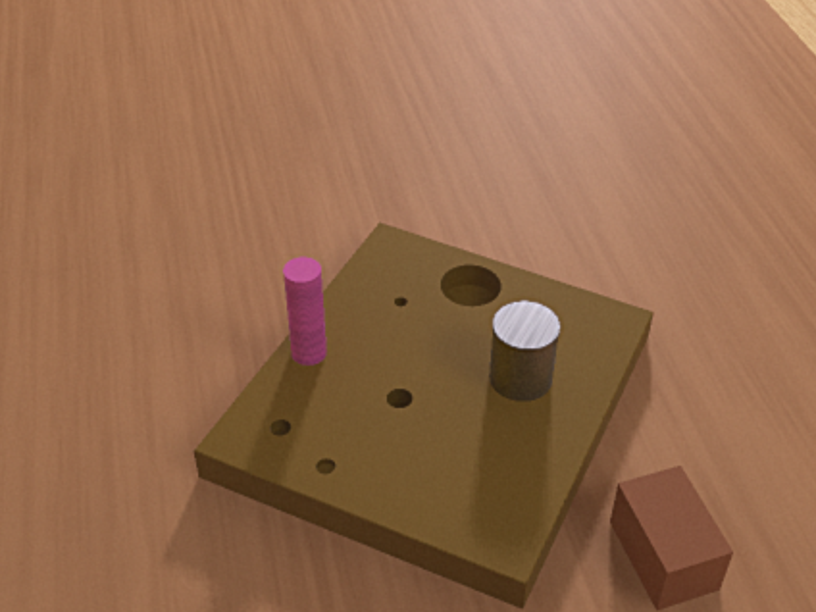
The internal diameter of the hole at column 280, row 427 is 0.9 centimeters.
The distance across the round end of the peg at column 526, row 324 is 2.9 centimeters.
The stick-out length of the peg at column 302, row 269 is 5.2 centimeters.
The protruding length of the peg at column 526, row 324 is 3.4 centimeters.
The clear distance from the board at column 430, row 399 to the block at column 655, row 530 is 1.8 centimeters.
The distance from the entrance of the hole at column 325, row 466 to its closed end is 0.3 centimeters.
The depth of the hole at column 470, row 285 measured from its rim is 1.4 centimeters.
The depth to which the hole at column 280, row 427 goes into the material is 0.7 centimeters.
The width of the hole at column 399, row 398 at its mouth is 1.2 centimeters.
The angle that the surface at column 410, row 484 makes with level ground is 0 deg.
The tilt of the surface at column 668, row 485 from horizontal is 0 deg.
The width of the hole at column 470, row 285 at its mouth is 3.0 centimeters.
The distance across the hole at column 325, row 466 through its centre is 0.8 centimeters.
